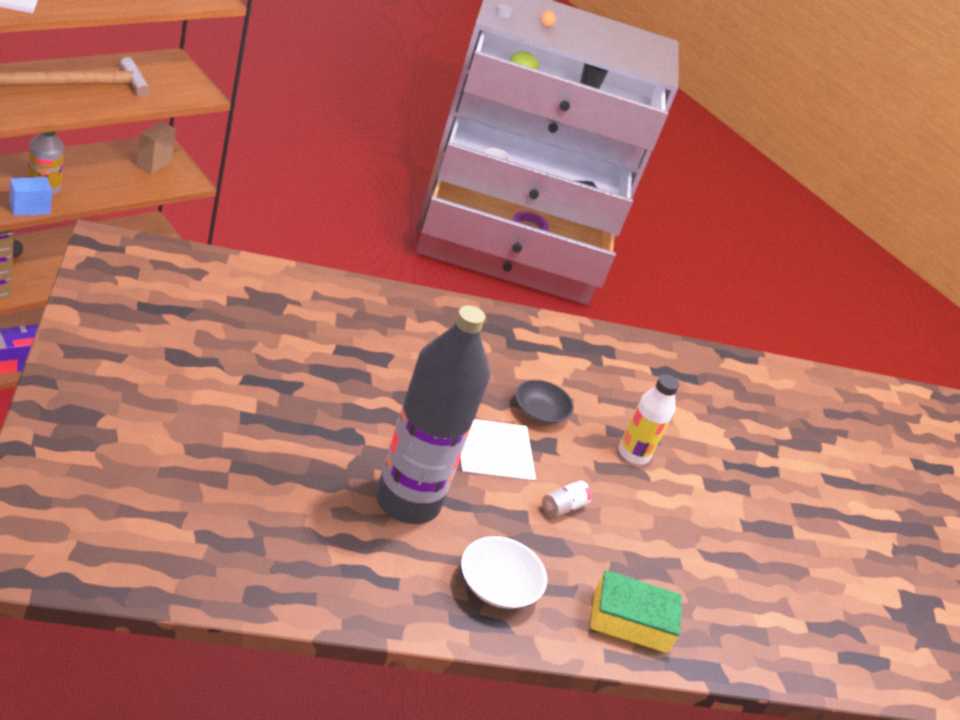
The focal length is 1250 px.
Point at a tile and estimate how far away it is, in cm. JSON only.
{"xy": [498, 451], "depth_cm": 172.0}
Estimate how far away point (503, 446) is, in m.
1.730
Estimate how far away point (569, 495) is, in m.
1.651
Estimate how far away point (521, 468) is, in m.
1.707
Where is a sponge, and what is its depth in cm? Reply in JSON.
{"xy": [636, 611], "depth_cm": 151.8}
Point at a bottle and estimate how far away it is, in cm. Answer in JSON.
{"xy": [649, 421], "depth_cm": 173.5}
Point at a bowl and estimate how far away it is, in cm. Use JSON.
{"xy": [503, 572], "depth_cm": 155.6}
